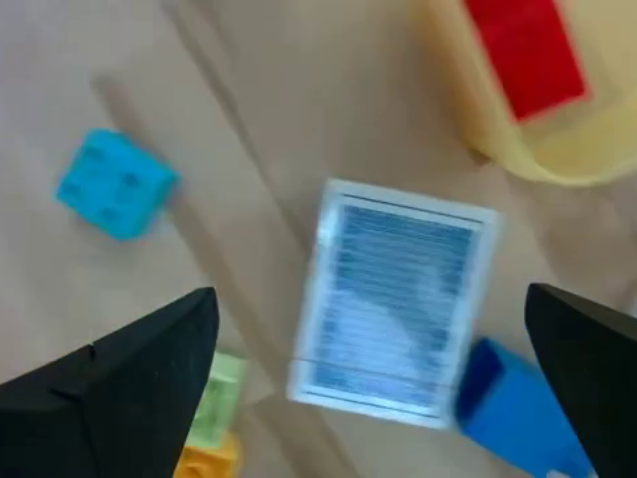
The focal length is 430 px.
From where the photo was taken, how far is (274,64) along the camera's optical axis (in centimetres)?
17.8

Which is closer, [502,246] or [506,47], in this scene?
[506,47]

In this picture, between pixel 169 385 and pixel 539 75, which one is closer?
pixel 169 385

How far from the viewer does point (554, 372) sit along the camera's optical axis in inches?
3.65

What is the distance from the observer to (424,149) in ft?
0.58

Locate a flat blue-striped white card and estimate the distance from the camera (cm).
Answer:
(392,304), 16.9 cm

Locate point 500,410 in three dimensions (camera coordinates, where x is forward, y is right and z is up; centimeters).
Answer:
(15.7, 6.8, -6.4)

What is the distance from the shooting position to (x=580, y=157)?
17.0cm

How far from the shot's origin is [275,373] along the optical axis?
7.71 inches

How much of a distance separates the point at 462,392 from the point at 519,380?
0.081 ft

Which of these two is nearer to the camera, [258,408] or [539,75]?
[539,75]

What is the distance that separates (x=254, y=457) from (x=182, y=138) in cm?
14.7

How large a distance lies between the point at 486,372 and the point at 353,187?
8.8cm

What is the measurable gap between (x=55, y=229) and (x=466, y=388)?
189mm

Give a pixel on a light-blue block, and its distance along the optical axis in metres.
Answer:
(114,185), 0.169 metres

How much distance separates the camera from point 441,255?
164 millimetres

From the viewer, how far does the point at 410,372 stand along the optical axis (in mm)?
171

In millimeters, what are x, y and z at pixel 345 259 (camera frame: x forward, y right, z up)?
(168, 11, -8)

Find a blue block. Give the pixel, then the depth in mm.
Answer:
[512,396], 156 mm

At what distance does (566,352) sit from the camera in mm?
88
